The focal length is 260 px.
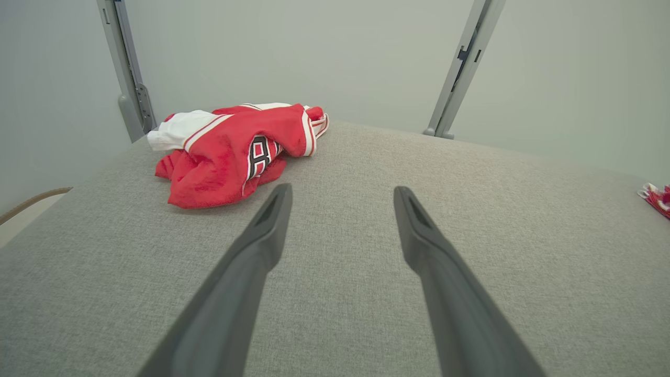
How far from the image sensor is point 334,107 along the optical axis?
0.835 m

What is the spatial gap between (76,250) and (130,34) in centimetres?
81.4

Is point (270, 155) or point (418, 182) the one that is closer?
point (270, 155)

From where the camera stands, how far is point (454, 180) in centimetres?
35.9

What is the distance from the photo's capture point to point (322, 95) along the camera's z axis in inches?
32.09

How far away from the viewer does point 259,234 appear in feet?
0.254

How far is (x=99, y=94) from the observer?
0.619m

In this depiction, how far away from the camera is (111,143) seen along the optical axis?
0.685 meters

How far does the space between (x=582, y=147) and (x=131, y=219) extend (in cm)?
123.0

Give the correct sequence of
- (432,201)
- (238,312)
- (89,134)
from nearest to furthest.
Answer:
(238,312), (432,201), (89,134)

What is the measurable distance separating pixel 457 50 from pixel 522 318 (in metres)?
0.735

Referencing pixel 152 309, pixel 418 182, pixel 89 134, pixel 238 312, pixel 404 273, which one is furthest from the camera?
pixel 89 134

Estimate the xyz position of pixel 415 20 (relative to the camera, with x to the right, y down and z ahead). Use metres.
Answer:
(0.222, -0.435, 0.689)

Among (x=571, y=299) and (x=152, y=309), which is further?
(x=571, y=299)

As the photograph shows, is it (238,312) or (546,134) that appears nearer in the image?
(238,312)

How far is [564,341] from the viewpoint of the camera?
204 millimetres

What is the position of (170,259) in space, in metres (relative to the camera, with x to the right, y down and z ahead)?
(-0.140, 0.069, 0.213)

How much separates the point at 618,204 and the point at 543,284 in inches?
11.48

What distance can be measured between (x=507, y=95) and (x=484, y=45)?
0.583 ft

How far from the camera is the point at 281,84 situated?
0.801 metres

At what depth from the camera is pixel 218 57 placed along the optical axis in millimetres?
761

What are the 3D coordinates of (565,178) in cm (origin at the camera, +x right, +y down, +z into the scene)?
(39.7, -0.1, 42.6)

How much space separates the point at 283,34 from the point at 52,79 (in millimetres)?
538
